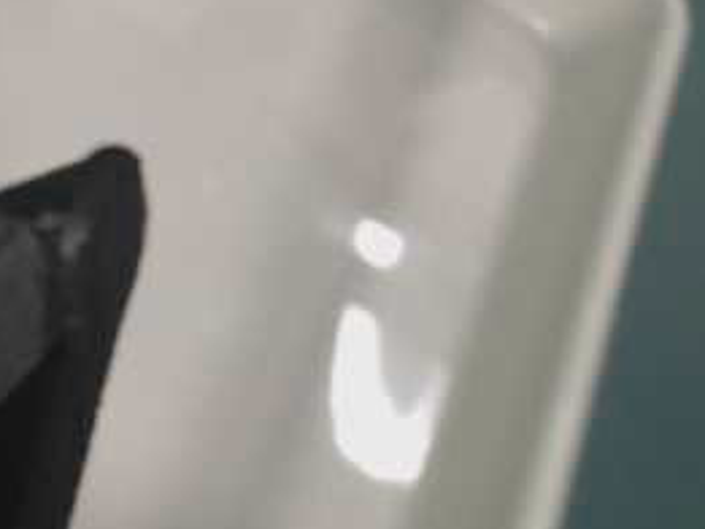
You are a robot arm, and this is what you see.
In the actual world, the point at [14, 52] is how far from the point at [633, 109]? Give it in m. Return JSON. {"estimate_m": 0.182}
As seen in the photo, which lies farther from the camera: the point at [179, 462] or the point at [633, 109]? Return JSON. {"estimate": "point at [633, 109]"}
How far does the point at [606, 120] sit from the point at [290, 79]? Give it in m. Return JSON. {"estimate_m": 0.098}
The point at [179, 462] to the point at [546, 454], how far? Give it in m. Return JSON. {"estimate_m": 0.092}
